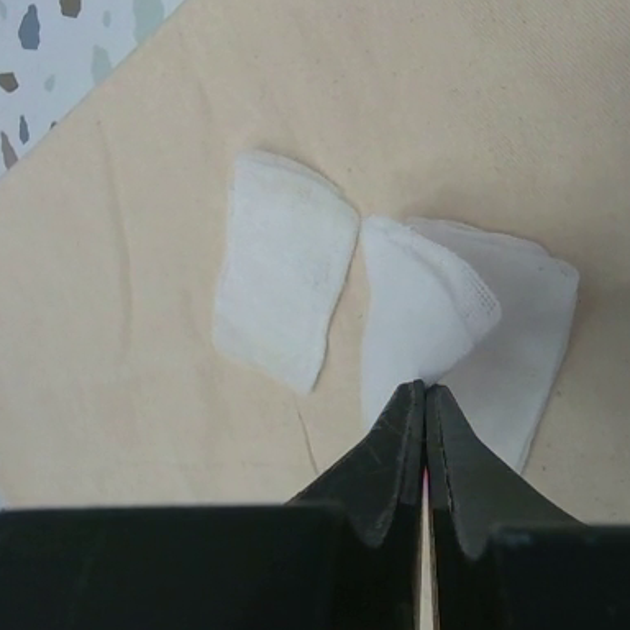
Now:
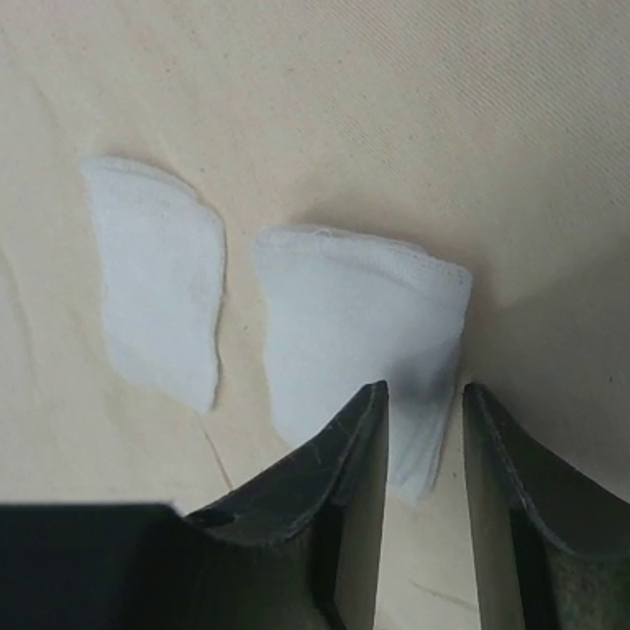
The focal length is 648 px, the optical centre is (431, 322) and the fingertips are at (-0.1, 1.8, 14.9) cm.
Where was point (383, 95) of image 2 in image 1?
[539, 119]
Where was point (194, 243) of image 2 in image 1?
[326, 235]
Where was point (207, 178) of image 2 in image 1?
[352, 177]
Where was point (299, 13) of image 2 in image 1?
[473, 44]
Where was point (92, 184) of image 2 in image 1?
[235, 175]
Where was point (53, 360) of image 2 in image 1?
[151, 335]
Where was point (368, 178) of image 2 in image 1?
[509, 188]
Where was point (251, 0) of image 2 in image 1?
[430, 30]
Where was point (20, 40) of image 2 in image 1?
[194, 44]
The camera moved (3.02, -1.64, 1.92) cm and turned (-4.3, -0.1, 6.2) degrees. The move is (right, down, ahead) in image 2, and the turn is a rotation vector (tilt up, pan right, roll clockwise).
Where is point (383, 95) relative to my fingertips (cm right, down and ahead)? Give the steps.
Same point in image 1: (539, 119)
Lens distortion: small
Without the rotation = (539, 119) rotated by (4.3, 0.1, -6.2) degrees = (517, 53)
Shift in x = 517 - 383 = 134 px
Pixels from centre = 517 - 431 = 86 px
Depth = (focal length * move right - pixels from centre * move ahead) / shift = (648 * 3.02 - 86 * 1.92) / 134 = (1956.96 - 165.12) / 134 = 1791.84 / 134 = 13.4 cm
Right of the camera = (x - centre x) * depth / focal length = (383 - 431) * 13.4 / 648 = -1.0 cm
Down from the camera = (y - centre y) * depth / focal length = (95 - 322) * 13.4 / 648 = -4.7 cm
Offset = (right, down, depth) - fingertips = (-1.0, -4.7, 13.4) - (-0.1, 1.8, 14.9) = (-0.9, -6.5, -1.5) cm
Would the fingertips close on that exact spot? no
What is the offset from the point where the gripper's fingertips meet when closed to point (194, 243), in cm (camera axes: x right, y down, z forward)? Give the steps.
Same point in image 1: (326, 235)
Lens distortion: small
Without the rotation = (326, 235) rotated by (4.3, 0.1, -6.2) degrees = (314, 197)
Shift in x = 314 - 194 = 120 px
Pixels from centre = 314 - 431 = -117 px
Depth = (focal length * move right - pixels from centre * move ahead) / shift = (648 * 3.02 - (-117) * 1.92) / 120 = (1956.96 - (-224.64)) / 120 = 2181.6 / 120 = 18.2 cm
Right of the camera = (x - centre x) * depth / focal length = (194 - 431) * 18.2 / 648 = -6.7 cm
Down from the camera = (y - centre y) * depth / focal length = (243 - 322) * 18.2 / 648 = -2.2 cm
Offset = (right, down, depth) - fingertips = (-6.7, -2.2, 18.2) - (-0.1, 1.8, 14.9) = (-6.6, -4.0, 3.3) cm
Would the fingertips close on that exact spot? no
